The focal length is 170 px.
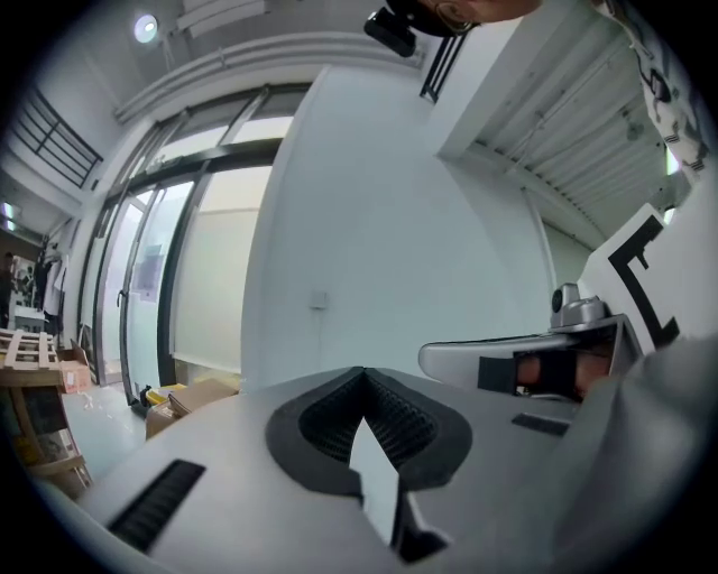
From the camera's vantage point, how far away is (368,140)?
3.368 feet

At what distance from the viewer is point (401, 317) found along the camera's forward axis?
2.684 ft

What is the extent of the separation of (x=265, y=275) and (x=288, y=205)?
1.347ft

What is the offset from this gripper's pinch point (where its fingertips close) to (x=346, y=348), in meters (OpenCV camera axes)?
(-0.075, 0.238, 0.648)

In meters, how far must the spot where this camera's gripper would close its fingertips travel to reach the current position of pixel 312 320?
0.70

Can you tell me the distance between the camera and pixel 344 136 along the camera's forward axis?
101.2 cm

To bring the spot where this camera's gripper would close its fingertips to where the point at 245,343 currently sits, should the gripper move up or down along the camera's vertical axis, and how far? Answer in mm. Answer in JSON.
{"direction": "down", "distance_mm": 219}

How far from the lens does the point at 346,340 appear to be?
765 millimetres

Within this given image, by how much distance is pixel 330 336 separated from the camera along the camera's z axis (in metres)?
0.76

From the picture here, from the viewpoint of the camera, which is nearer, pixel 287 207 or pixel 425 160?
pixel 287 207

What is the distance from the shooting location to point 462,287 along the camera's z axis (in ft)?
2.95

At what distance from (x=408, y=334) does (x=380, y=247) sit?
1.548 ft

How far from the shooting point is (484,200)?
3.519ft

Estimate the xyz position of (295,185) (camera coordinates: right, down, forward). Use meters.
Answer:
(-0.384, -0.594, 0.883)

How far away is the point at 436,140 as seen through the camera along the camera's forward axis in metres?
1.05

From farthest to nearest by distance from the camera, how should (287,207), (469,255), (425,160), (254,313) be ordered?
(425,160), (469,255), (287,207), (254,313)

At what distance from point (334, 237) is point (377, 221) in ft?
0.83

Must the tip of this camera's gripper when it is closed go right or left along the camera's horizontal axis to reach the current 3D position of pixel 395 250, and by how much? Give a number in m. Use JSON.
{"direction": "right", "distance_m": 0.178}

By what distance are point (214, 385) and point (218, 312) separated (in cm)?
59.5

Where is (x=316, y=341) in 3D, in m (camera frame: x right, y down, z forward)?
(-0.201, 0.258, 0.747)

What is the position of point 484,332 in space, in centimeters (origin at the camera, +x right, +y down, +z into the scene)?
(74.2, 28.2, 86.8)

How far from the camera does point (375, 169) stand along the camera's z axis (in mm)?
973

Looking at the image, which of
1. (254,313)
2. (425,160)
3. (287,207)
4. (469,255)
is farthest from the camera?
(425,160)

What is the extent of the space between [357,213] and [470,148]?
3.901 ft

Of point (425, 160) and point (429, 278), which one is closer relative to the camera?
point (429, 278)

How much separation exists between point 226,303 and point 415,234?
1.34 metres

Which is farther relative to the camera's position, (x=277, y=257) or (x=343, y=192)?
(x=343, y=192)
